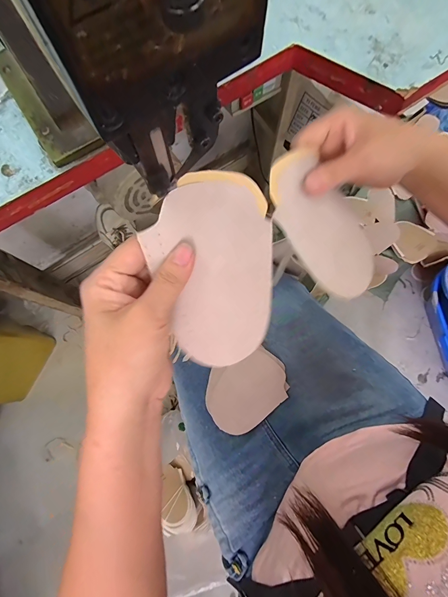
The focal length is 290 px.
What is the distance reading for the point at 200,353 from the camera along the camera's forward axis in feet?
0.674

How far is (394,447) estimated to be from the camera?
0.329 meters

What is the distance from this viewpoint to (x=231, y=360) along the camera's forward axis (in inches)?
8.45

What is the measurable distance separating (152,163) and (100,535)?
0.226 metres

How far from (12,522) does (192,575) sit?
0.700 metres

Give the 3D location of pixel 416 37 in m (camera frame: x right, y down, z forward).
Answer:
(0.254, -0.345, 0.389)

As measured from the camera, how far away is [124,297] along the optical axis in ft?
0.586

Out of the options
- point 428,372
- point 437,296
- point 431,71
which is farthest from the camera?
point 428,372

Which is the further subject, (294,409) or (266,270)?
(294,409)

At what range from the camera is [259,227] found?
0.218 m

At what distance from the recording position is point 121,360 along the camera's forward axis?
0.525ft

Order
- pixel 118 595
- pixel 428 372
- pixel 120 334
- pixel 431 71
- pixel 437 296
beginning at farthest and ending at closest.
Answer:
1. pixel 428 372
2. pixel 437 296
3. pixel 431 71
4. pixel 118 595
5. pixel 120 334

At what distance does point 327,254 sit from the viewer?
0.234 m

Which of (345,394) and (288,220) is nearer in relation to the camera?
(288,220)

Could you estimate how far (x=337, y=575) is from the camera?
7.63 inches

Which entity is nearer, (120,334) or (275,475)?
(120,334)

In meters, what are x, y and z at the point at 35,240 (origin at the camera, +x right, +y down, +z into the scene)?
(-0.581, -0.178, 0.906)

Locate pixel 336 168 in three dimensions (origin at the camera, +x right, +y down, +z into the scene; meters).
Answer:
(0.088, -0.103, 0.232)

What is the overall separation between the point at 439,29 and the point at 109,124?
526 mm

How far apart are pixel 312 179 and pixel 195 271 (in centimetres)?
12.3

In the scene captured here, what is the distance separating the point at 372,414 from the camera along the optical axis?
40.1 centimetres

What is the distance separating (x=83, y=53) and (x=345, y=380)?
17.62 inches

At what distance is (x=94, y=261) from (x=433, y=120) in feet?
3.936
